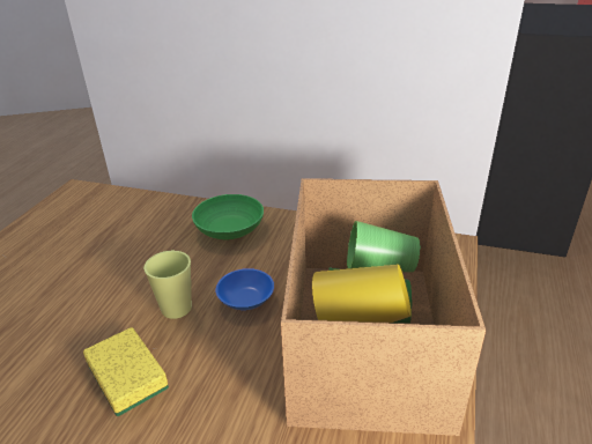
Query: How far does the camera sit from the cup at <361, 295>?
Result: 22.9 inches.
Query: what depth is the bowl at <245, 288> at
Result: 31.9 inches.
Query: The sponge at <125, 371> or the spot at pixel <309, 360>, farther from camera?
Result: The sponge at <125, 371>.
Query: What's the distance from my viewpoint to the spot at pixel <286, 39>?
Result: 38.2 inches.
